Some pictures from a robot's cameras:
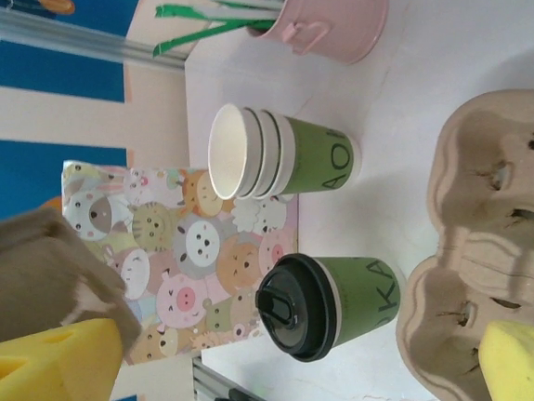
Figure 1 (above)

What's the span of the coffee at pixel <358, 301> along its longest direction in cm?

12.5

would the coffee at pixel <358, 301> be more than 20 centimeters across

Nope

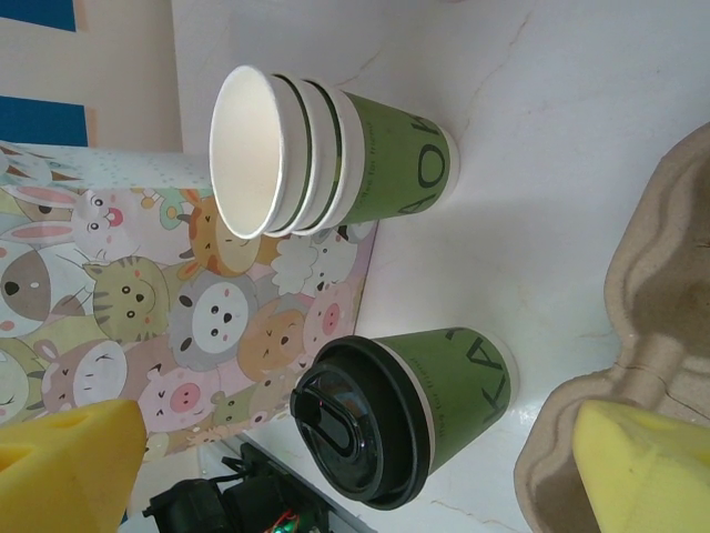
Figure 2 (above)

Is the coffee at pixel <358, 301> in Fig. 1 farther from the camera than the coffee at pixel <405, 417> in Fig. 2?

Yep

